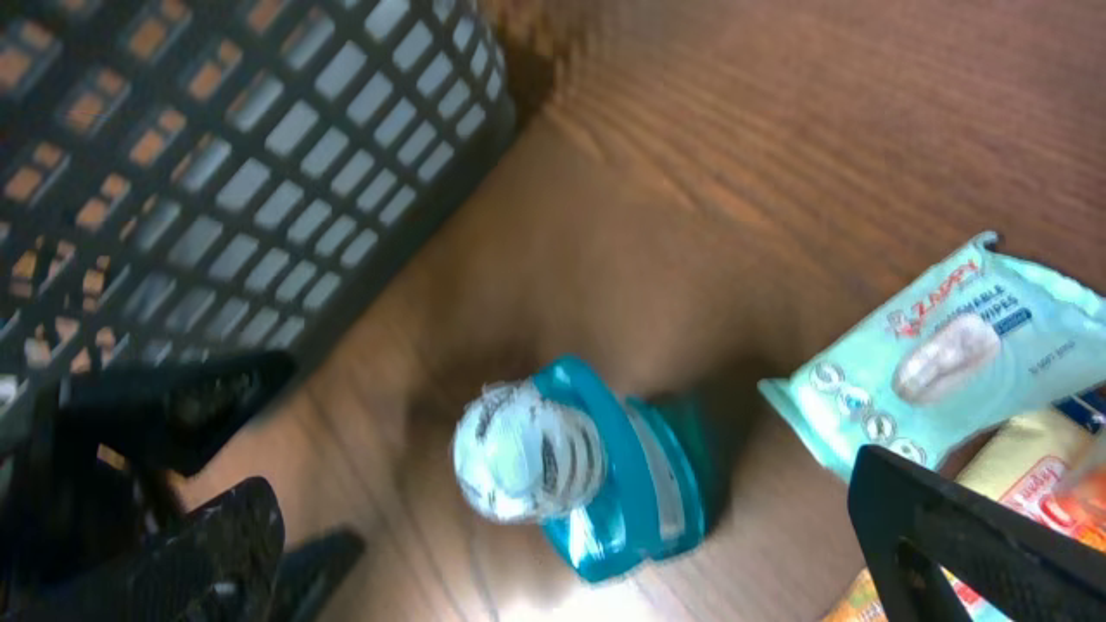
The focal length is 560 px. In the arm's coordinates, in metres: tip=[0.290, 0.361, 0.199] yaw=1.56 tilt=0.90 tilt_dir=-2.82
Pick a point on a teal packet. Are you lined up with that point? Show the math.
Teal packet: pixel (980, 346)
Going straight down, the gripper lands at: (662, 530)
Offset right in the image ≈ 0.118 m
Offset up in the image ≈ 0.070 m
Image right, in the arm's axes = (cos(yaw), sin(yaw)) = (cos(1.56), sin(1.56)) = (0.011, 1.000)
Image up, in the arm's axes = (-sin(yaw), cos(yaw)) = (-1.000, 0.011)
Move = offset right * image right + offset up * image up = 0.118 * (0.011, 1.000) + 0.070 * (-1.000, 0.011) = (-0.069, 0.119) m
New position = tip + move = (0.290, 0.361) + (-0.069, 0.119) = (0.221, 0.480) m
Distance to move = sqrt((-0.069)^2 + 0.119^2) = 0.138 m
Lined up (within 0.02 m)? 0.138 >= 0.02, so no
